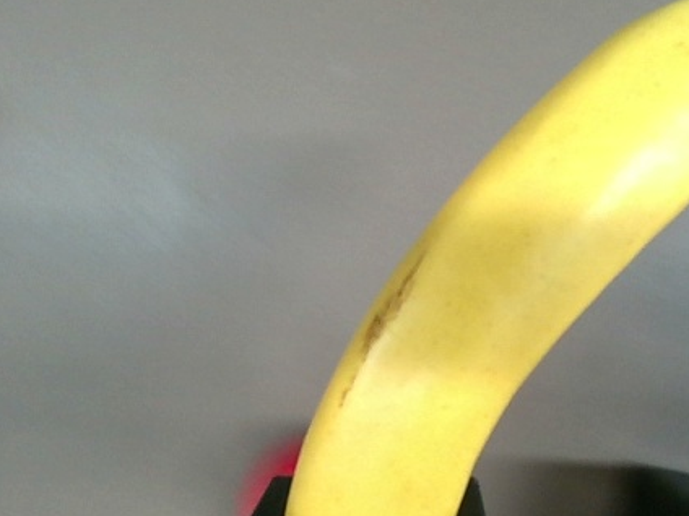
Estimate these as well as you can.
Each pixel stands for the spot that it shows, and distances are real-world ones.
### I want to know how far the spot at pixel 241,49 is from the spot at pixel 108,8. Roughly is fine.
0.07 meters.

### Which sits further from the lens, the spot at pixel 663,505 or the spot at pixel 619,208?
The spot at pixel 663,505.

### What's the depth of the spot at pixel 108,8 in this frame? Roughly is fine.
0.34 meters.

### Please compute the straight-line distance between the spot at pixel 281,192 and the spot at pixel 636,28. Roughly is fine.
0.24 meters.

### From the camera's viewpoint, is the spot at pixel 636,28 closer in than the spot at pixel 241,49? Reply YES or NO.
YES.

